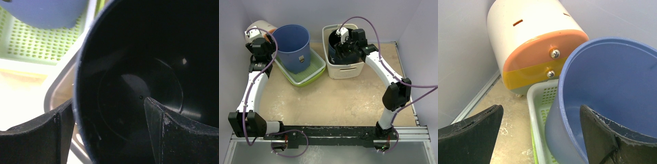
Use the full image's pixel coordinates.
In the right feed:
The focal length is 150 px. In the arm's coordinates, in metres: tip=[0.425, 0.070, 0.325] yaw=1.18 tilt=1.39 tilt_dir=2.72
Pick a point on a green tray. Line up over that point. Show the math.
Green tray: pixel (539, 99)
Going straight down, the gripper lands at: (524, 148)
Gap right in the image ~ 0.028 m
Gap up in the image ~ 0.120 m
Image right, in the arm's axes = (cos(yaw), sin(yaw)) = (cos(1.18), sin(1.18)) = (0.381, 0.925)
Image up, in the arm's axes = (-sin(yaw), cos(yaw)) = (-0.925, 0.381)
Move = gap right * image right + gap up * image up = 0.028 * (0.381, 0.925) + 0.120 * (-0.925, 0.381) = (-0.100, 0.072) m
Target = tip + move = (0.425, 0.070) + (-0.100, 0.072) = (0.325, 0.142) m
Distance to move = sqrt((-0.100)**2 + 0.072**2) = 0.123 m
Lined up to begin with (within 0.02 m)? 0.123 >= 0.02, so no
